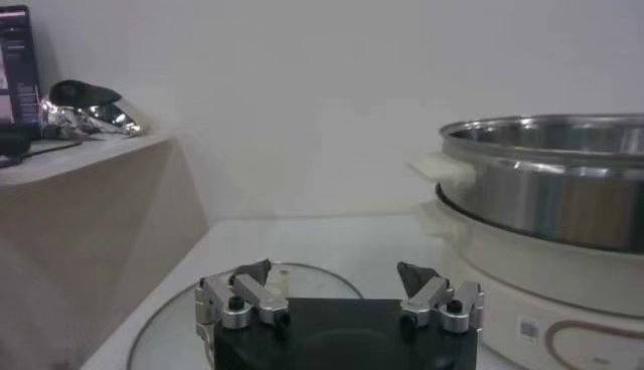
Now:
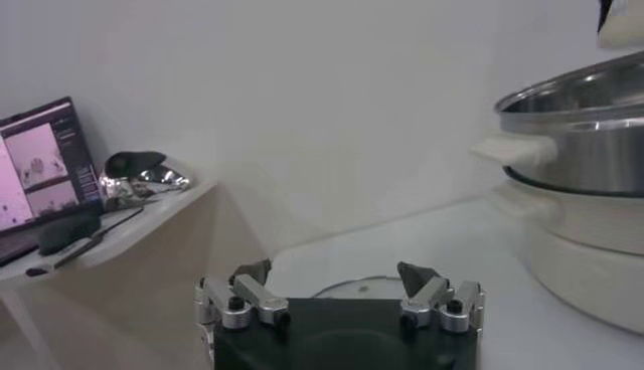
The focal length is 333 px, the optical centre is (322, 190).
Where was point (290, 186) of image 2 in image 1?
[244, 159]
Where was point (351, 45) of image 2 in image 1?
[335, 36]
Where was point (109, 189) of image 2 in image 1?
[51, 115]
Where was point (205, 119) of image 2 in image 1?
[173, 70]
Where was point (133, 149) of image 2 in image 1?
[87, 80]
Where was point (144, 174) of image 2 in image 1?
[94, 109]
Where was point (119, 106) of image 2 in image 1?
[83, 31]
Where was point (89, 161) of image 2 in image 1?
[35, 80]
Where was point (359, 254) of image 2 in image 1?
[294, 241]
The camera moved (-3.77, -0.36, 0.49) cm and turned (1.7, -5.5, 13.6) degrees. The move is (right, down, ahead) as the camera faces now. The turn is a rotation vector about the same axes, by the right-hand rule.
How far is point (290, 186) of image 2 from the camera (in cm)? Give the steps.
In image 1: (244, 159)
Lens distortion: small
With the camera's turn undone = (244, 159) rotated by (-1.7, 5.5, -13.6) degrees = (273, 184)
Disparity in x = 273 − 290 = -17 px
Pixels from centre = 273 − 322 = -49 px
Depth = (focal length × move right − pixels from centre × move ahead) ÷ disparity = (333 × (-3.77) − (-49) × 0.49) ÷ (-17) = (-1255.41 − (-24.01)) ÷ (-17) = -1231.4 ÷ (-17) = 72.4 cm
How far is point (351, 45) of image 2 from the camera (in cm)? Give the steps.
In image 1: (335, 36)
Lens distortion: small
With the camera's turn undone = (335, 36) rotated by (-1.7, 5.5, -13.6) degrees = (331, 45)
Disparity in x = 331 − 351 = -20 px
Pixels from centre = 331 − 322 = 9 px
Depth = (focal length × move right − pixels from centre × move ahead) ÷ disparity = (333 × (-3.77) − 9 × 0.49) ÷ (-20) = (-1255.41 − 4.41) ÷ (-20) = -1259.82 ÷ (-20) = 63.0 cm
